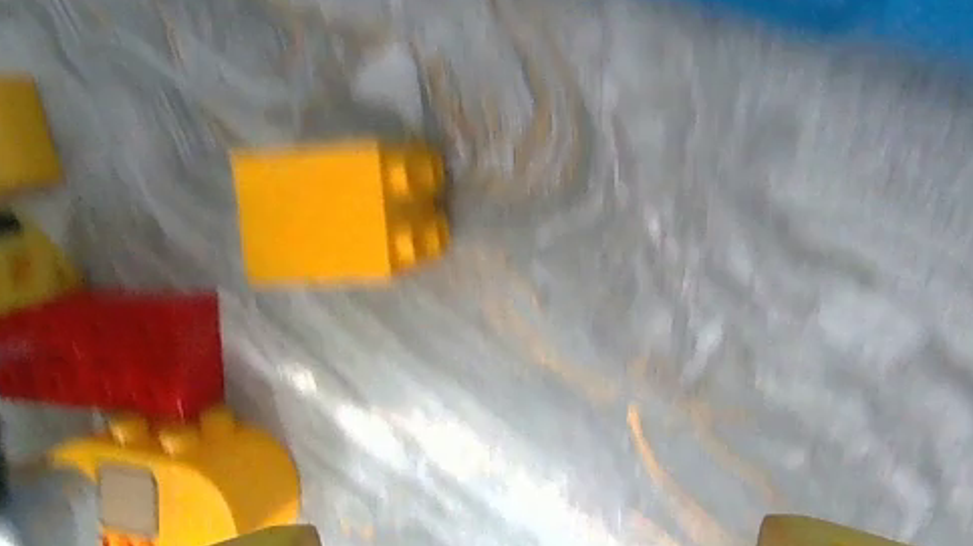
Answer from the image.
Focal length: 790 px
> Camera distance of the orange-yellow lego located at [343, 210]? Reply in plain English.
From where the picture was taken, the orange-yellow lego located at [343, 210] is about 7.1 in away.
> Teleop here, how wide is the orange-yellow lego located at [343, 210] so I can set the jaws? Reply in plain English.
The physical width of the orange-yellow lego located at [343, 210] comes out to 1.2 in.
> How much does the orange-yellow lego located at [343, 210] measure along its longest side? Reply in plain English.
Measured along its longest side, the orange-yellow lego located at [343, 210] is about 1.9 in.
